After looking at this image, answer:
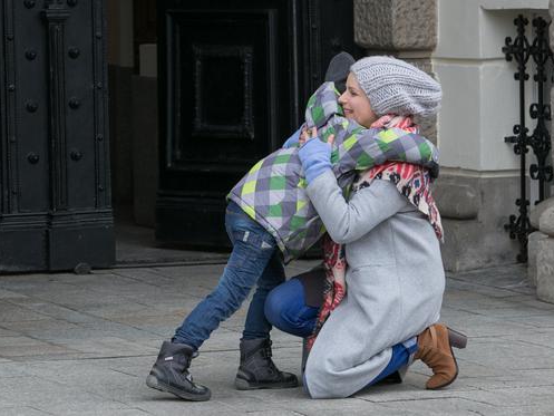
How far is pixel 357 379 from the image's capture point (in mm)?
9981

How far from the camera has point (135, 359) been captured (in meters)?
11.2

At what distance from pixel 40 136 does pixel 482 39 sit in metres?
2.25

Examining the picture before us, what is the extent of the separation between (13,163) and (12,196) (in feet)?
0.54

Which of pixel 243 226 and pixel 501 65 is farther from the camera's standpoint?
pixel 501 65

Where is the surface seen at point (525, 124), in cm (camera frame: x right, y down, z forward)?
(125, -42, 1520)

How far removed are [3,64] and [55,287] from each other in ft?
3.76

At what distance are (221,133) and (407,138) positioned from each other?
6.24 m

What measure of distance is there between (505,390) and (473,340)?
1777mm

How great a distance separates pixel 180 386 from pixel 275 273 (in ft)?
2.36

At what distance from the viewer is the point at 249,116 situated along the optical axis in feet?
52.3

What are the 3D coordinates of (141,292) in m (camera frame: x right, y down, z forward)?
(-0.64, 0.40, 14.17)

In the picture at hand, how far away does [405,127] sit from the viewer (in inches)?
396

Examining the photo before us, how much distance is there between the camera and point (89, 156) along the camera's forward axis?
1513 centimetres

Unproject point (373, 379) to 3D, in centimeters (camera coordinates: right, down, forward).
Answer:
(32, 57, 1008)

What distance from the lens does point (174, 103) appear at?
16.3 meters

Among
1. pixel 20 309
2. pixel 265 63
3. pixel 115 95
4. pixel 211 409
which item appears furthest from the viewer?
pixel 115 95

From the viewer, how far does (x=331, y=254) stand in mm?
10158

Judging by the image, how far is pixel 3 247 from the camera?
48.4 feet

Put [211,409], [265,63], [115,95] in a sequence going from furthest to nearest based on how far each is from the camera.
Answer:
[115,95] > [265,63] > [211,409]

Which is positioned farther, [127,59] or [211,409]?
[127,59]

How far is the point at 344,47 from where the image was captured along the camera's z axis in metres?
15.8

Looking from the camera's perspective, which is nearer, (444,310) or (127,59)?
(444,310)
